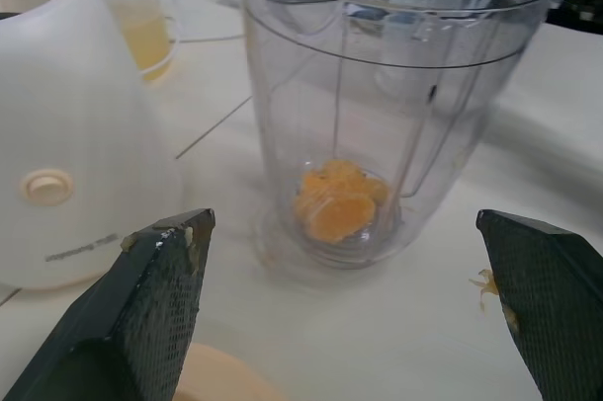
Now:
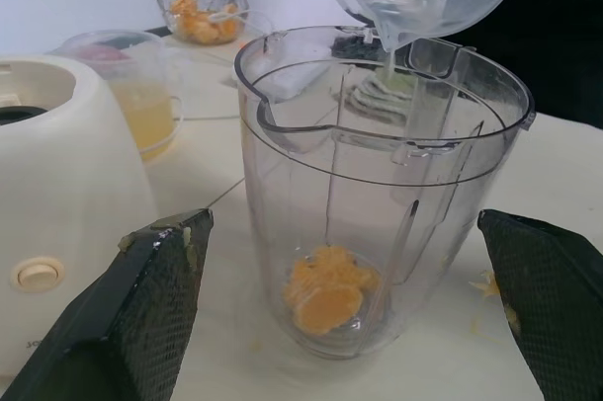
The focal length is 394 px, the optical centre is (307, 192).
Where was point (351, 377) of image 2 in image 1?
[362, 285]
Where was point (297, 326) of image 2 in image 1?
[307, 237]
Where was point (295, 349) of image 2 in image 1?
[306, 260]
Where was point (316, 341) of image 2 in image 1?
[327, 251]
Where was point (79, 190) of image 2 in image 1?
[78, 99]
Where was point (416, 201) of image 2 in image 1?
[434, 87]
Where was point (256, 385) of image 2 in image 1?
[270, 294]
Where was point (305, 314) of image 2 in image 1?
[316, 224]
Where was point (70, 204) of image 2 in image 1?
[70, 114]
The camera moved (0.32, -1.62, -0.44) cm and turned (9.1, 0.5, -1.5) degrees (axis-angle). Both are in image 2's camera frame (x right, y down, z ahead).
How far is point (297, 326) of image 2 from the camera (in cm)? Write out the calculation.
In image 1: (307, 237)
Lens distortion: small
Without the rotation = (307, 237) rotated by (-9.1, -0.5, 1.5) degrees = (301, 302)
Parallax in y = 302 - 326 = -24 px
Pixels from centre = 302 - 192 = 110 px
Depth = (focal length · move down - pixels from centre · move ahead) / parallax = (394 · (-1.62) - 110 · (-0.44)) / (-24) = (-638.28 - (-48.4)) / (-24) = -589.88 / (-24) = 24.6 cm
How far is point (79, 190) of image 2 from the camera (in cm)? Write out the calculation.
In image 1: (78, 99)
Lens distortion: small
Without the rotation = (78, 99) rotated by (-9.1, -0.5, 1.5) degrees = (81, 157)
Parallax in y = 157 - 190 = -33 px
Pixels from centre = 157 - 192 = -35 px
Depth = (focal length · move down - pixels from centre · move ahead) / parallax = (394 · (-1.62) - (-35) · (-0.44)) / (-33) = (-638.28 - 15.4) / (-33) = -653.68 / (-33) = 19.8 cm
